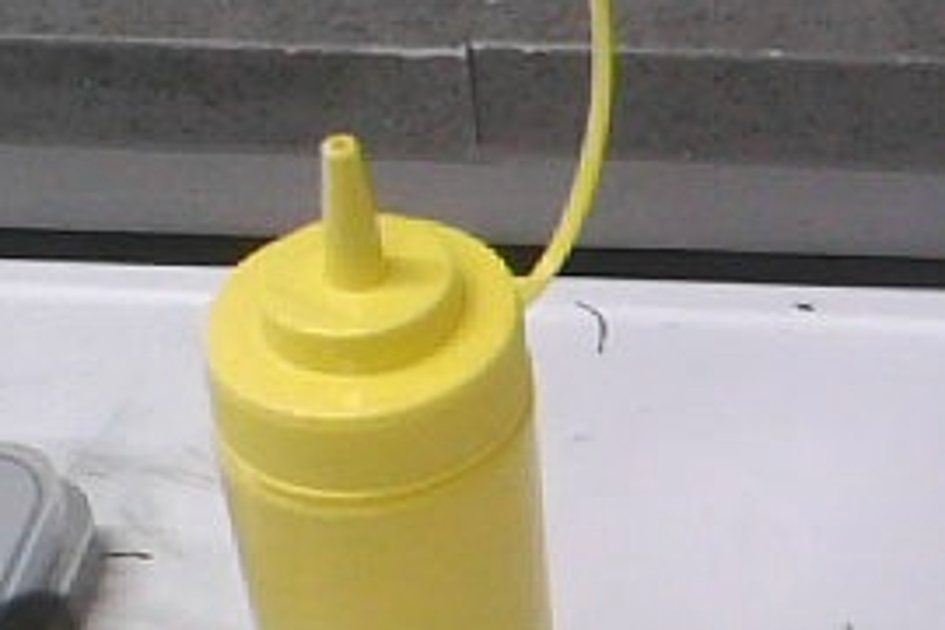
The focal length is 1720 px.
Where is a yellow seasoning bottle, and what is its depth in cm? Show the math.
Location: (365, 334)
Opposite edges: (212, 398), (533, 429)
Size in the image = √((533 - 212)² + (429 - 398)²) = 322 px
Physical size ≈ 6.0 cm
Distance = focal length × physical size / size in the image = 1720 × 6.0 / 322 = 32.0 cm
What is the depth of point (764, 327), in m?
0.570
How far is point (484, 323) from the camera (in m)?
0.320
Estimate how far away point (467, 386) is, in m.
0.309
